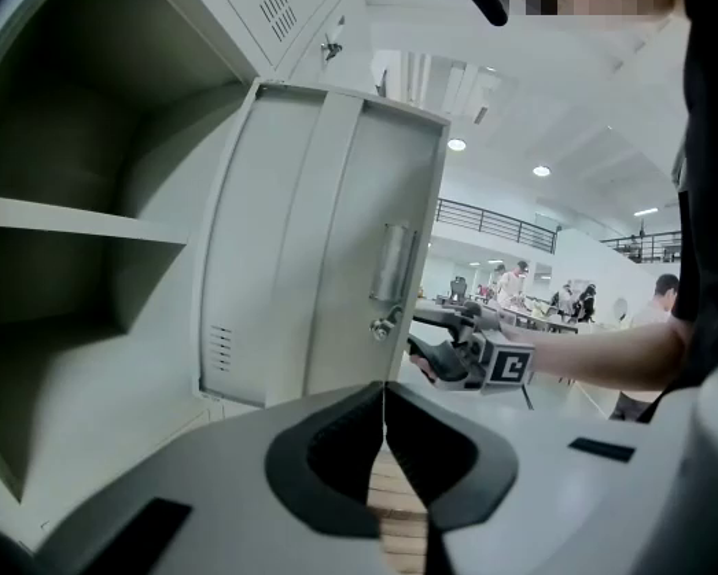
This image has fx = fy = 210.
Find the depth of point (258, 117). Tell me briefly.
Estimated at 0.205 m.
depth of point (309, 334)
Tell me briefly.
Somewhere near 0.236 m.
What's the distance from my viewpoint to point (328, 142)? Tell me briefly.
0.211 m, roughly.
